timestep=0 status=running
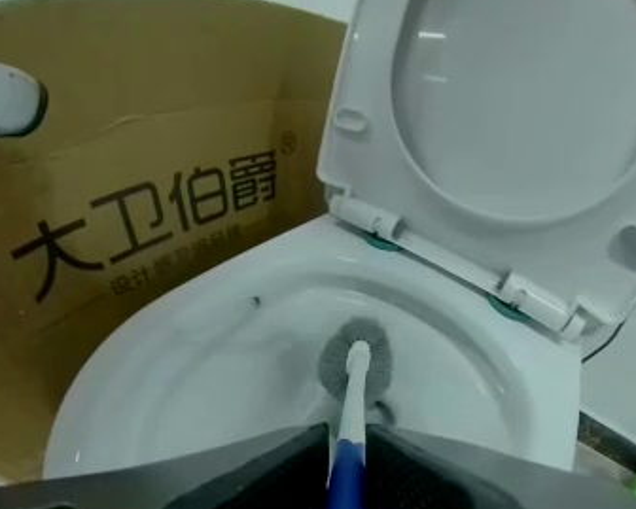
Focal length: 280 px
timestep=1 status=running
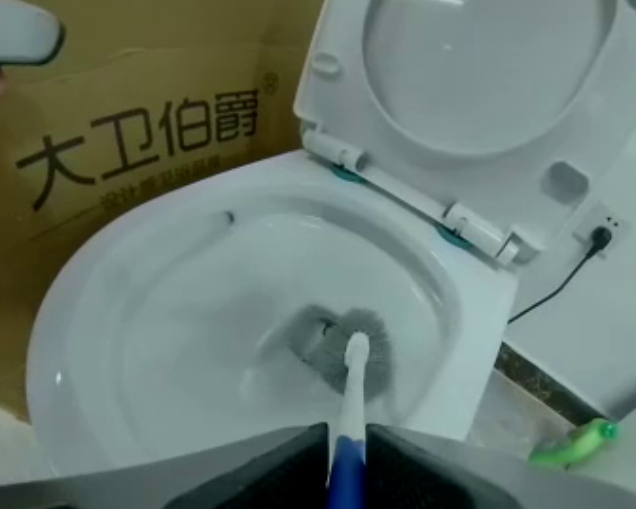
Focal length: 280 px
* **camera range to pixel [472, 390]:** 18.0 centimeters
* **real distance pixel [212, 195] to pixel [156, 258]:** 9.1 centimeters
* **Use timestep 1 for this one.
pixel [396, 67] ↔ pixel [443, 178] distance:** 13.9 centimeters
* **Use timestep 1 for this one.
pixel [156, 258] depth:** 27.9 centimeters
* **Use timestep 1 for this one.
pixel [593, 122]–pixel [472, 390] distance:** 26.0 centimeters
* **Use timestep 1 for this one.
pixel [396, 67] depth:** 29.2 centimeters
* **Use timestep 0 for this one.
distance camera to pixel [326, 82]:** 42.2 centimeters
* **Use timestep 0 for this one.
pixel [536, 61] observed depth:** 18.3 centimeters
